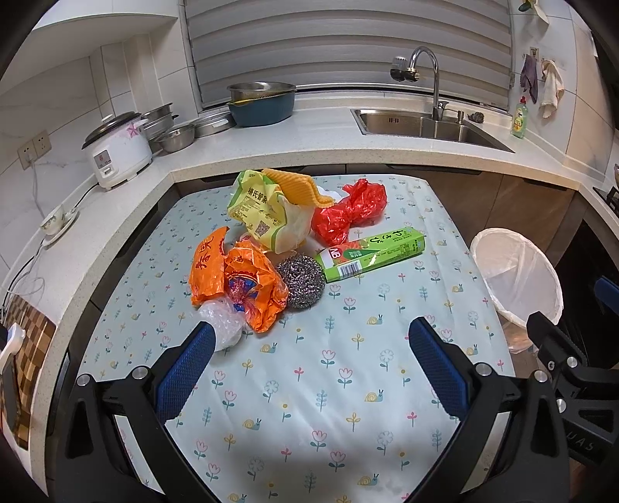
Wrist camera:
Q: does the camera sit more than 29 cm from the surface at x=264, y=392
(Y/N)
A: N
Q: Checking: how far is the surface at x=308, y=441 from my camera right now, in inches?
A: 7.3 in
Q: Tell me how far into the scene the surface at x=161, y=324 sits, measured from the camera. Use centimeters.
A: 30.6 cm
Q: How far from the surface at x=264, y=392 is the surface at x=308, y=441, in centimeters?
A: 7.5 cm
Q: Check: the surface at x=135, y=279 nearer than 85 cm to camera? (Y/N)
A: Y
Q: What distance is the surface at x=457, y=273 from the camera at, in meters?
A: 0.315 m
